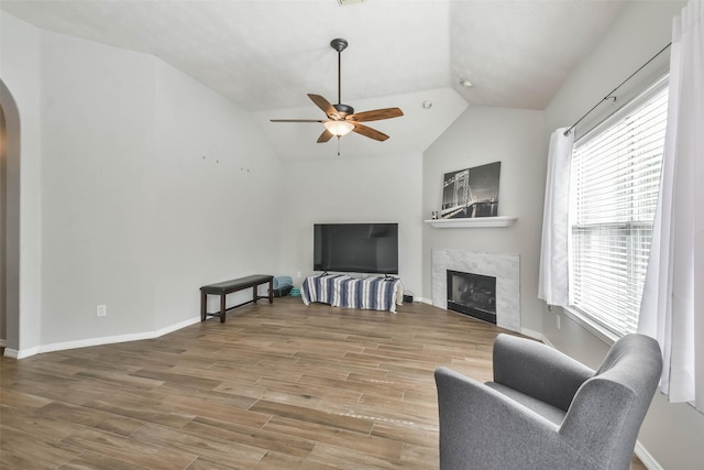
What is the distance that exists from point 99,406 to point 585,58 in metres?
4.47

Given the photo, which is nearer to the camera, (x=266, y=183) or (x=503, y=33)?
(x=503, y=33)

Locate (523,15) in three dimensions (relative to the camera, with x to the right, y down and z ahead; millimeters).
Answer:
(1318, -1687, 2330)

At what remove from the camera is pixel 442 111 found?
4449 millimetres

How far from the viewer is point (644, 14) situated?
5.62ft

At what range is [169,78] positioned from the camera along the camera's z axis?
140 inches

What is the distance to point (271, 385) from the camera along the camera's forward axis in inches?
94.2

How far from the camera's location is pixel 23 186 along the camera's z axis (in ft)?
9.41

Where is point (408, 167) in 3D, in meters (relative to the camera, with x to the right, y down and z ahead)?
(0.99, -1.18, 5.30)

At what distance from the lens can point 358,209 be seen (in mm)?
5625

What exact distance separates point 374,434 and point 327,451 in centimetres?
31

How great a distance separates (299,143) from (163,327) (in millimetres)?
3578

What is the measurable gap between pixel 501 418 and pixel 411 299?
4.20 m

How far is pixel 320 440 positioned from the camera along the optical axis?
5.77ft

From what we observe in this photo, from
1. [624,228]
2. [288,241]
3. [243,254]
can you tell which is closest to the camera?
[624,228]

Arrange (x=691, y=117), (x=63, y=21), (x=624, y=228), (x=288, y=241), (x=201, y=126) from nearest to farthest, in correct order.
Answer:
(x=691, y=117)
(x=624, y=228)
(x=63, y=21)
(x=201, y=126)
(x=288, y=241)

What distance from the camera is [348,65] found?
11.5 feet

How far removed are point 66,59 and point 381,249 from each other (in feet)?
14.8

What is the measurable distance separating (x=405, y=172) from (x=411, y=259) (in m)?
1.53

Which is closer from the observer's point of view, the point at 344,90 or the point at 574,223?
the point at 574,223

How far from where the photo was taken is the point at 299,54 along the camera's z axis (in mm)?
3289

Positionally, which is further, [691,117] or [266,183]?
[266,183]

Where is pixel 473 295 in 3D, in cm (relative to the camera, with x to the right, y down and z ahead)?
(174, 87, 434)
